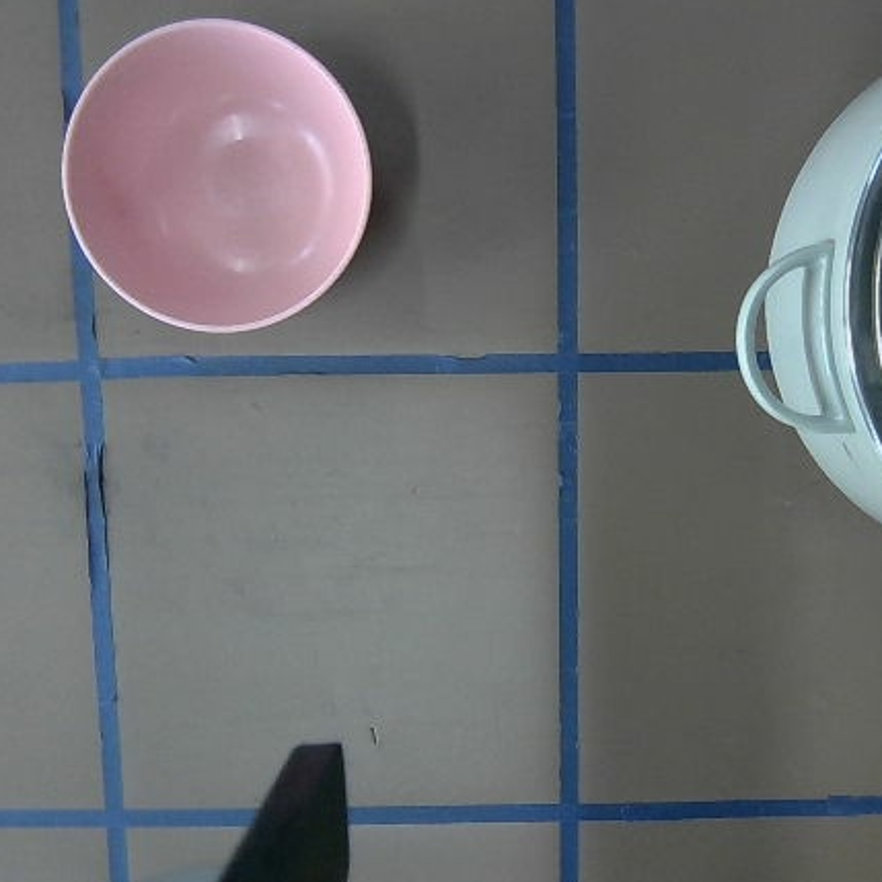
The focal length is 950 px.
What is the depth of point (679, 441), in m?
0.486
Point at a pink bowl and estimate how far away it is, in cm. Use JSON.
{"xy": [214, 153], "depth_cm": 45.9}
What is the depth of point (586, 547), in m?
0.491
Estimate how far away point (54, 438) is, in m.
0.482
